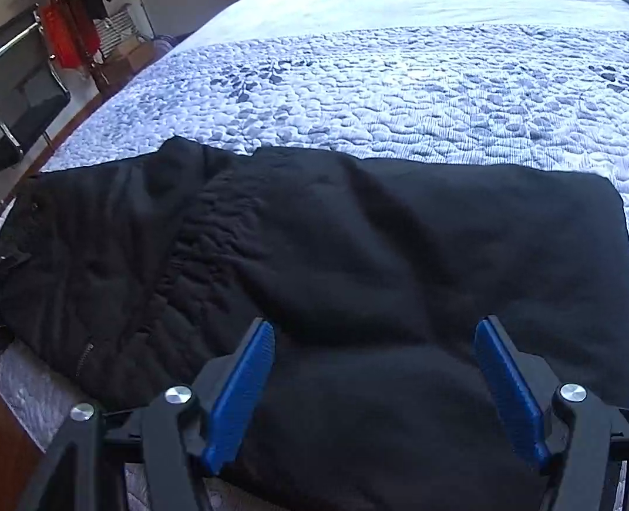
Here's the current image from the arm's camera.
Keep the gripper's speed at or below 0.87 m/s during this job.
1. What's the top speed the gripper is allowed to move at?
The gripper may move at up to 0.87 m/s.
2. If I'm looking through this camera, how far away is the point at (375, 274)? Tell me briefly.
It's about 0.191 m away.
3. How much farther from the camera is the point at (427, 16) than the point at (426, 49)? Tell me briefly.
Roughly 0.106 m farther from the camera.
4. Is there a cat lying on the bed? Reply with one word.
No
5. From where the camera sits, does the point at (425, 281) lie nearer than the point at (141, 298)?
Yes.
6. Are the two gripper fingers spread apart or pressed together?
The gripper fingers are spread apart.
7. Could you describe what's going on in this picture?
A dark piece of clothing is laid out on a bed with a pale quilted cover that has a leafy pattern. Two gripper fingers with blue pads reach in over the cloth. A chair and some other items are visible in the upper left corner.
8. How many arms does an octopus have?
Eight arms
